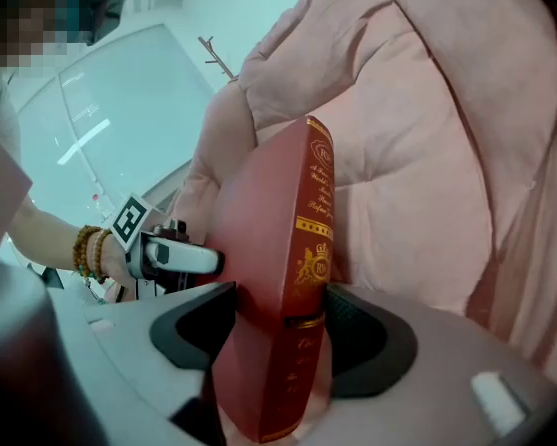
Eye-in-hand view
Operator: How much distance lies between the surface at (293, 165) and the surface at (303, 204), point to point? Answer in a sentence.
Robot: I'd say 30 mm.
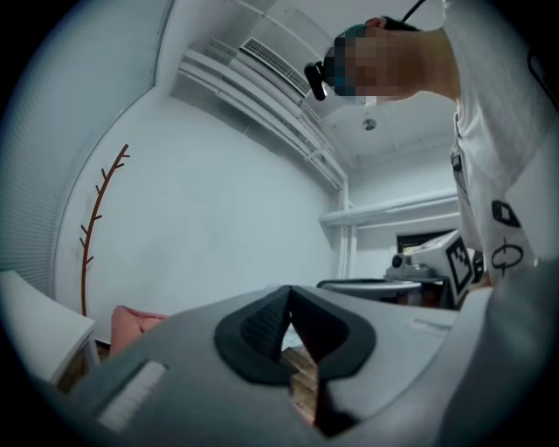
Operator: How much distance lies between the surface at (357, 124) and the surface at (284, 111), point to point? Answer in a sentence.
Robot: I'd say 1283 mm.
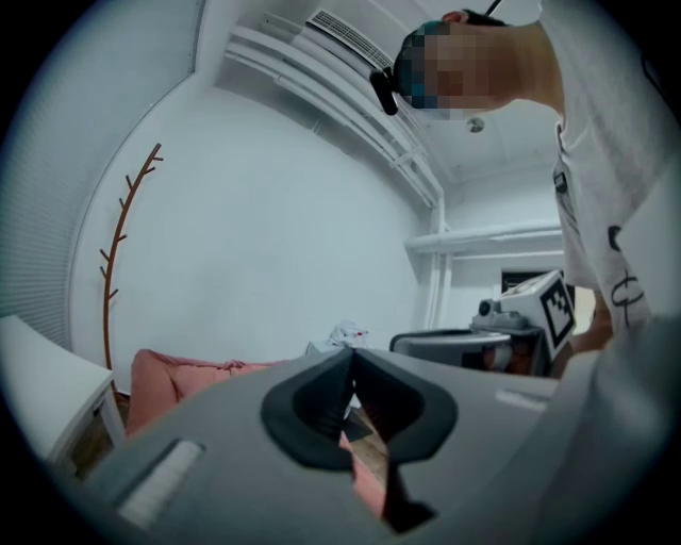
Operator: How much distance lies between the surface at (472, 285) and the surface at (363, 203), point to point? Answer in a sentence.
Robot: I'd say 1672 mm.
